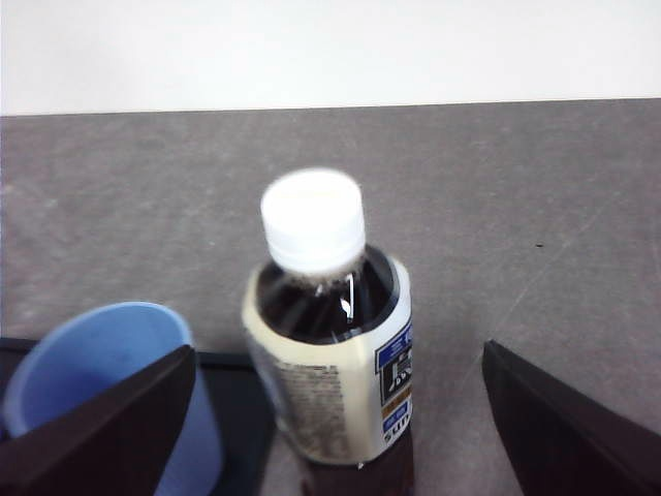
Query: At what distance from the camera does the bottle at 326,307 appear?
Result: about 0.144 m
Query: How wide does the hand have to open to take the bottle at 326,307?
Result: about 0.056 m
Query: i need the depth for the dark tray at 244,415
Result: about 0.308 m
